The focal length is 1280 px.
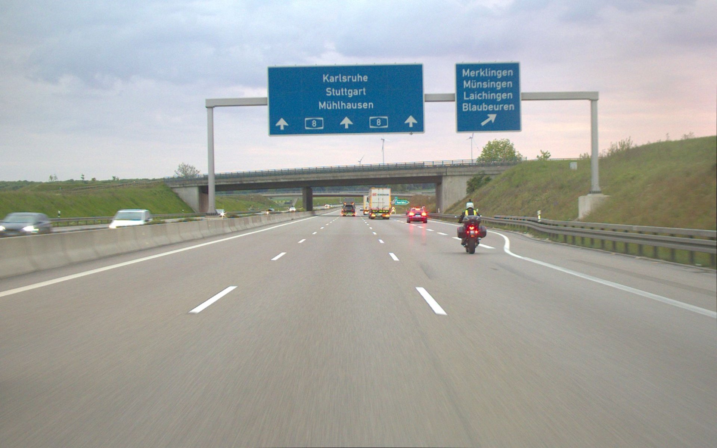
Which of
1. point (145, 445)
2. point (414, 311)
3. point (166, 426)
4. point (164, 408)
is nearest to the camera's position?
point (145, 445)

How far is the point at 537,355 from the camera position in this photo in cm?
1308

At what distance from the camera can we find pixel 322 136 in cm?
7469

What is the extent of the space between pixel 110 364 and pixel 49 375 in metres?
0.81

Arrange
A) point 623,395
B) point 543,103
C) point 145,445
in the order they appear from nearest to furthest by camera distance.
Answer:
point 145,445 → point 623,395 → point 543,103

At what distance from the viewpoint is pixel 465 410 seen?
31.3 ft

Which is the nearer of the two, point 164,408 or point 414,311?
point 164,408

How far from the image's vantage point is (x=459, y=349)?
1360 centimetres

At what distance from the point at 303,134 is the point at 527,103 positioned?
1317 centimetres

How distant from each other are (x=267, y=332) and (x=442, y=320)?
2720 mm

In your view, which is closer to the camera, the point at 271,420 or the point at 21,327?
the point at 271,420

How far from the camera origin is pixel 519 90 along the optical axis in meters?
74.5

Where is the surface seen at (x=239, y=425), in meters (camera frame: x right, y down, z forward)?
(-0.81, 1.42, 8.87)

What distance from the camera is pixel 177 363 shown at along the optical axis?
485 inches

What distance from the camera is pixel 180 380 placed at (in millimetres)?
11142

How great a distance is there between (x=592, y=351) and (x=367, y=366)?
2.80 metres

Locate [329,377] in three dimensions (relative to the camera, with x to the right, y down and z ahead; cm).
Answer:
(-23, 139, 1131)

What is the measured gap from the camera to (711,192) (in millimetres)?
52623

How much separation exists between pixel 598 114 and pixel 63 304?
191ft

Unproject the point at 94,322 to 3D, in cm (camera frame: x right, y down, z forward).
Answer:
(-335, 132, 1641)

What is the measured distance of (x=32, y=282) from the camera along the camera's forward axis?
24.1 m

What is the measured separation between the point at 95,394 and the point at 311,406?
182cm
